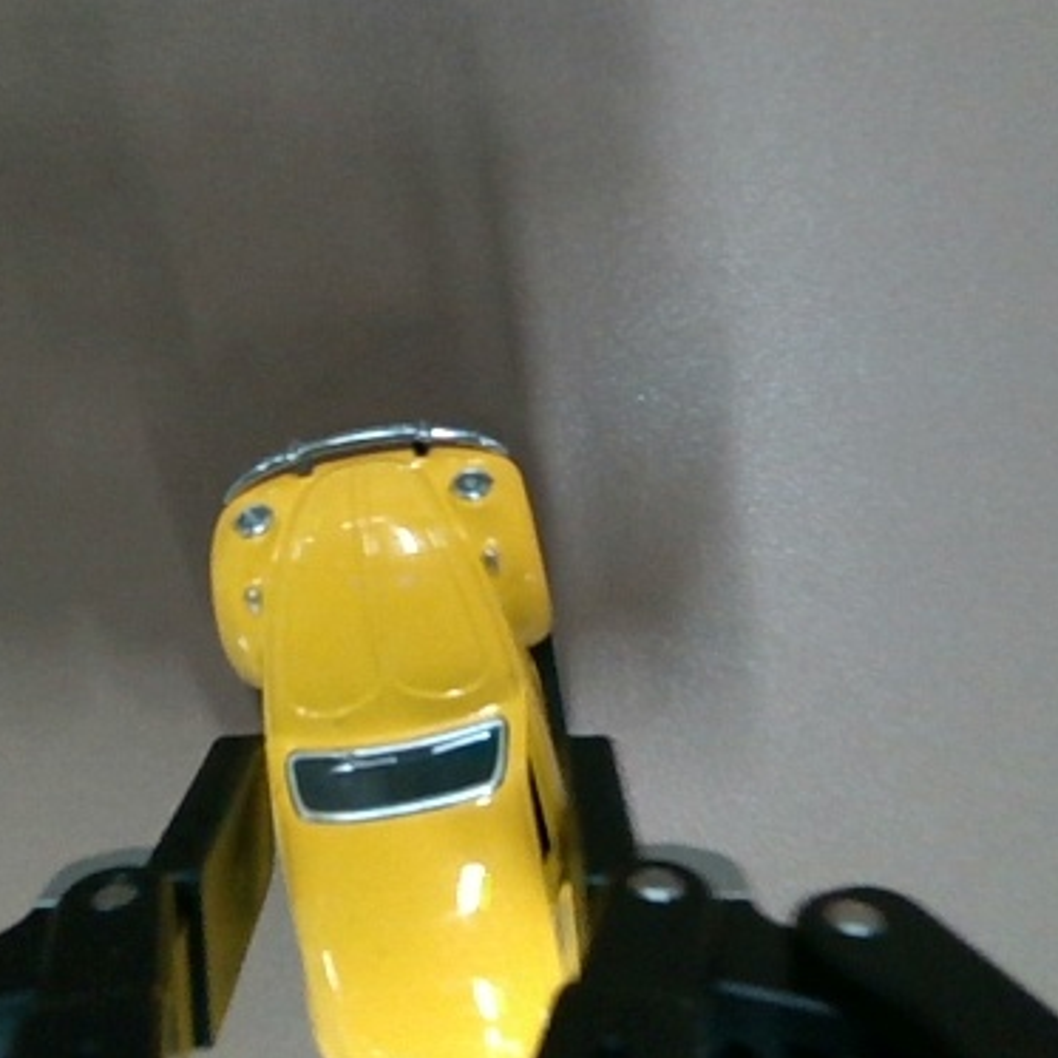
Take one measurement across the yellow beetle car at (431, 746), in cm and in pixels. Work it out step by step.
True size ~ 3.4 cm
Edge pixels: (271, 776), (547, 726)
Size in pixels = sqrt((547 - 271)**2 + (776 - 726)**2) = 280 px
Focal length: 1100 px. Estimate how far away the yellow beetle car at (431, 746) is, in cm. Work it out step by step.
Depth = focal length * true size / size in pixels = 1100 * 3.4 / 280 = 13.4 cm
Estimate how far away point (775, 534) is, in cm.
16.3
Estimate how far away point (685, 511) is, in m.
0.162
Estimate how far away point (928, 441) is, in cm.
16.1
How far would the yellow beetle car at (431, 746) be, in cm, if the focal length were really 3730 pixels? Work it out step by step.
Depth = focal length * true size / size in pixels = 3730 * 3.4 / 280 = 45.3 cm
